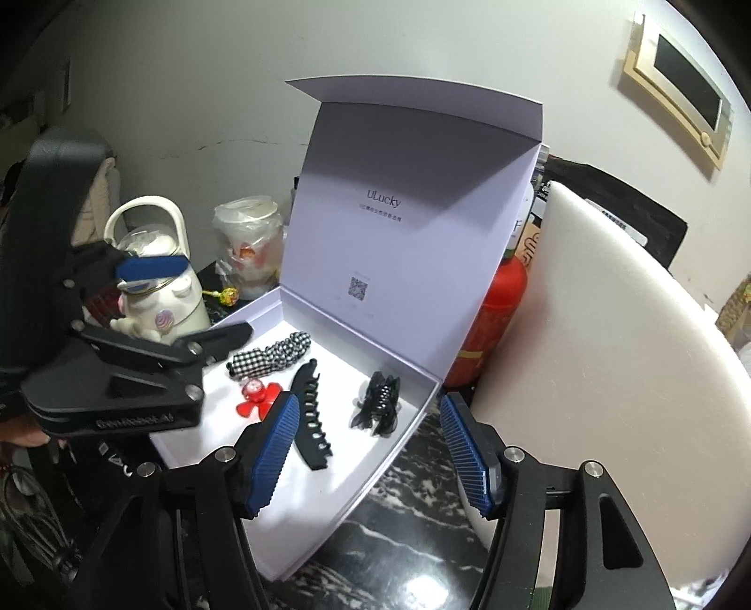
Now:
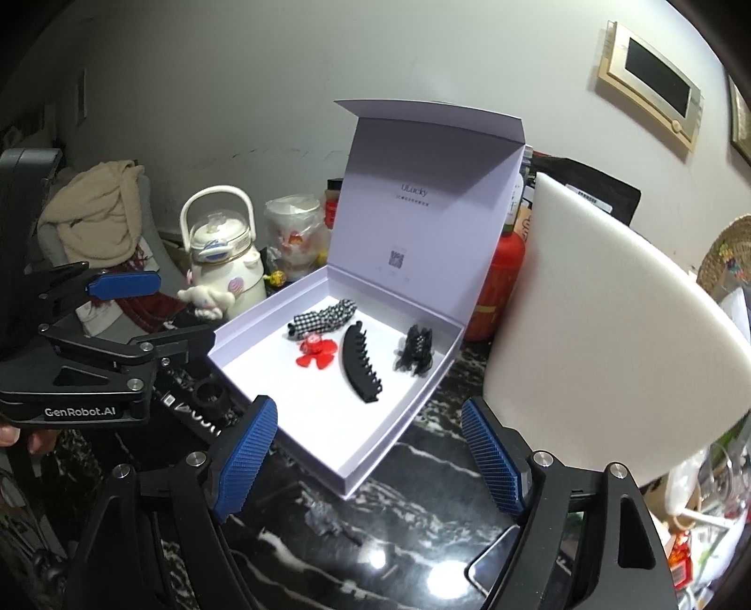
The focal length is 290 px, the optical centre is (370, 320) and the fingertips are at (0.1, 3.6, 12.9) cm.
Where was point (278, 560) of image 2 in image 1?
out of view
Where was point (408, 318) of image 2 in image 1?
[372, 361]
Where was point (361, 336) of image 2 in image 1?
[313, 382]
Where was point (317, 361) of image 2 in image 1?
[259, 410]
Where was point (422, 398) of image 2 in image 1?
[382, 463]
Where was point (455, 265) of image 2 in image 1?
[432, 303]
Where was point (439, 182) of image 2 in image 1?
[421, 189]
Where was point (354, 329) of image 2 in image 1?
[306, 371]
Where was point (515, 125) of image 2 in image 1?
[533, 112]
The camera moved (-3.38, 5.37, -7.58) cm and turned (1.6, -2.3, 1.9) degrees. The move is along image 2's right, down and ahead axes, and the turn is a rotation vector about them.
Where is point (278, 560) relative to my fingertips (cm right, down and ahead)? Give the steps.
In image 1: out of view, so can't triangulate
Depth ≈ 17.4 cm
Right of the camera ≈ -7.9 cm
Down from the camera ≈ 20.5 cm
Offset = (right, down, depth) − fingertips = (-7.9, 20.5, 17.4) − (0.1, 3.6, 12.9) = (-8.0, 16.9, 4.5) cm
Would the fingertips close on that exact spot? no
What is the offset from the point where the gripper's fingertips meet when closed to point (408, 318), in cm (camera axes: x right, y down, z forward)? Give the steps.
In image 1: (372, 361)
Lens distortion: small
Corrected for the turn = (372, 361) rotated by (-1.6, 2.3, -1.9) degrees = (385, 369)
Disparity in y = 369 − 318 = 51 px
Pixels from centre = 369 − 320 = 49 px
Depth = (focal length × move down − pixels from centre × move ahead) ÷ disparity = (290 × 5.37 − 49 × (-7.58)) ÷ 51 = (1557.3 − (-371.42)) ÷ 51 = 1928.72 ÷ 51 = 37.8 cm
Right of the camera = (x − centre x) × depth ÷ focal length = (408 − 370) × 37.8 ÷ 290 = 5.0 cm
Down from the camera = (y − centre y) × depth ÷ focal length = (318 − 320) × 37.8 ÷ 290 = -0.3 cm
Offset = (right, down, depth) − fingertips = (5.0, -0.3, 37.8) − (0.1, 3.6, 12.9) = (4.9, -3.9, 24.9) cm
Would the fingertips close on that exact spot? no
